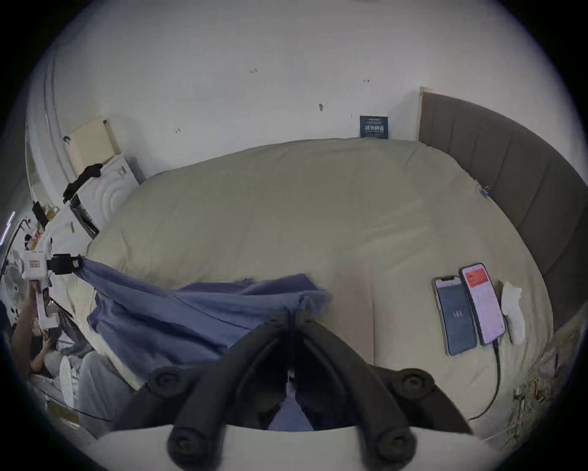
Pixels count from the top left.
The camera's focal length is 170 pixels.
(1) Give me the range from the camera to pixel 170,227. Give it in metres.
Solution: 0.469
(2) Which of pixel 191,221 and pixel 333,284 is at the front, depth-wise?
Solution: pixel 333,284
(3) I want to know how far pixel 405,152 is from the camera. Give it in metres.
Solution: 0.587
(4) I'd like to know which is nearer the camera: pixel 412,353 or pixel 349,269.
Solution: pixel 412,353
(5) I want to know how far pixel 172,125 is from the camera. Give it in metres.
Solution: 0.861
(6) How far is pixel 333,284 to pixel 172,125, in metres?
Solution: 1.379
